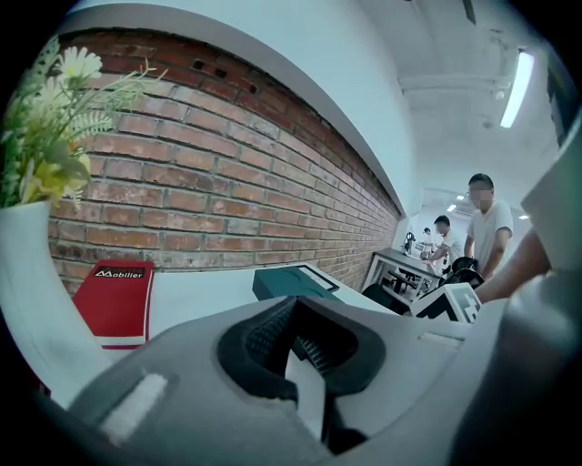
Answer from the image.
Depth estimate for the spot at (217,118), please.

30.0 cm.

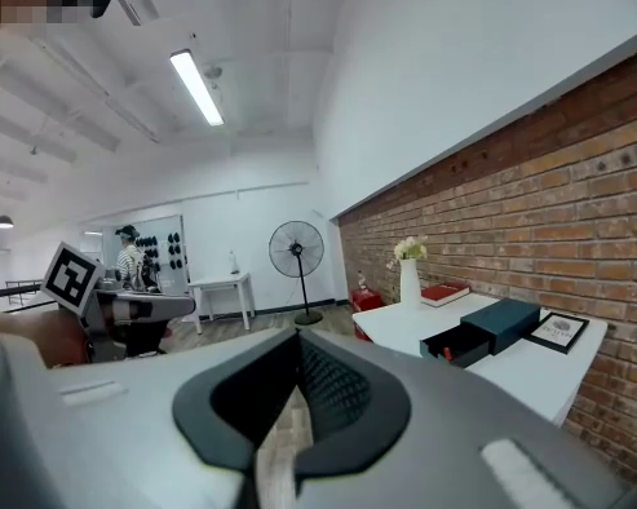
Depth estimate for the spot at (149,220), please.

290.8 cm.

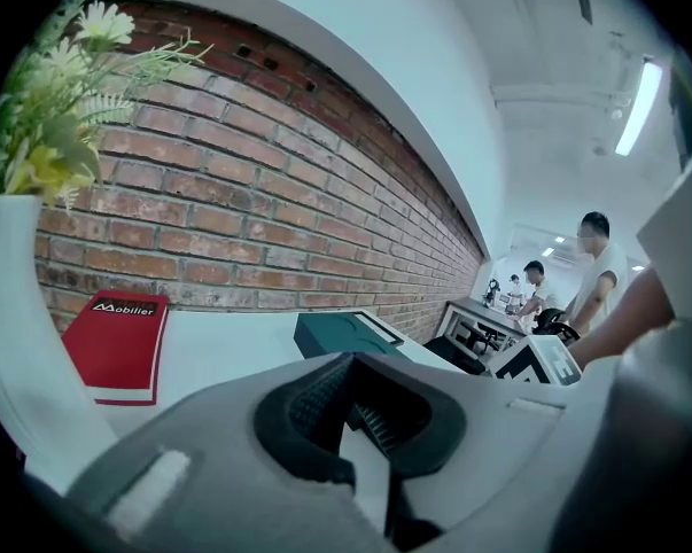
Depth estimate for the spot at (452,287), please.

155.1 cm.

